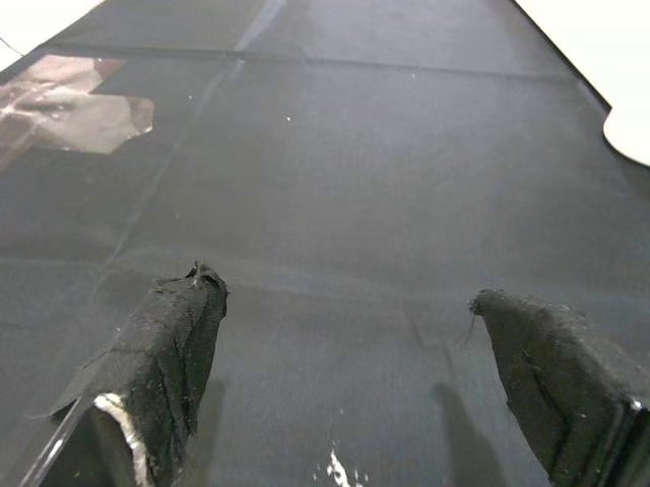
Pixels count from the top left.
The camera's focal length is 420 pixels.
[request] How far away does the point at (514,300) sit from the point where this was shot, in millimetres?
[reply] 90 mm
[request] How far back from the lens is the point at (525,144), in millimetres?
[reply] 264 mm
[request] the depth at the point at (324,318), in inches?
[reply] 6.8 in
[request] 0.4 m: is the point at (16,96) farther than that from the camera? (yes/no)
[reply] no
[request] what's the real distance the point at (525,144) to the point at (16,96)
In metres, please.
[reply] 0.358 m
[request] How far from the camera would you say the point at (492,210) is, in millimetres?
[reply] 221 mm
